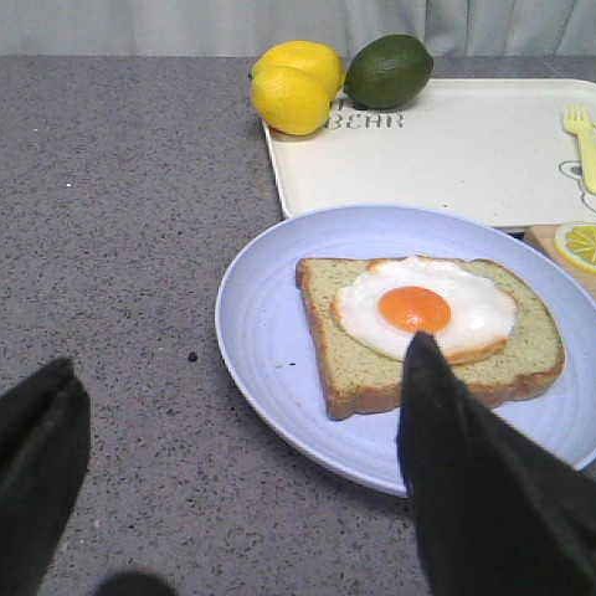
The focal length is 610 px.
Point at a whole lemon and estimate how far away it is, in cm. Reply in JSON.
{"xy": [293, 102], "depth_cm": 53.1}
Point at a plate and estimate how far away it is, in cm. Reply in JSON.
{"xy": [265, 342], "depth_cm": 36.3}
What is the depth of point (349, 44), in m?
0.735
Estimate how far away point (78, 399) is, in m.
0.103
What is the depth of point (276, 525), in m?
0.283
